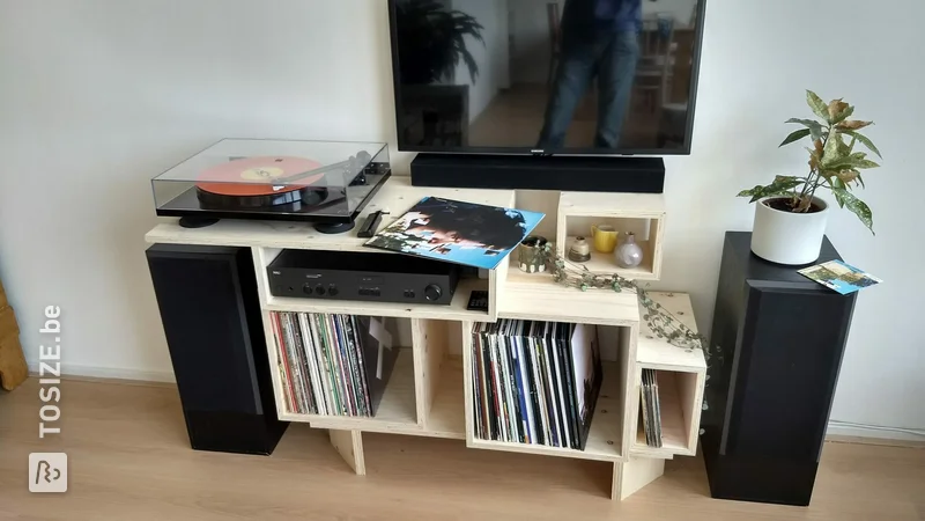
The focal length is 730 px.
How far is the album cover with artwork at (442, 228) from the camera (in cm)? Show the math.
Edges: (364, 245), (543, 213)
True size parallel to the image plane ~ 38.6 cm
Apparent size = sqrt((543 - 364)**2 + (245 - 213)**2) = 182 px
Distance = focal length * true size / apparent size = 730 * 38.6 / 182 = 154.8 cm
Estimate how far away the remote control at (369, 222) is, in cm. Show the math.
Edges: (379, 210), (363, 238)
True size parallel to the image plane ~ 6.9 cm
Apparent size = sqrt((379 - 363)**2 + (238 - 210)**2) = 32 px
Distance = focal length * true size / apparent size = 730 * 6.9 / 32 = 157.4 cm
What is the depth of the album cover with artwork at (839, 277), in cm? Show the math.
Edges: (797, 271), (881, 281)
True size parallel to the image plane ~ 17.7 cm
Apparent size = sqrt((881 - 797)**2 + (281 - 271)**2) = 85 px
Distance = focal length * true size / apparent size = 730 * 17.7 / 85 = 152.0 cm
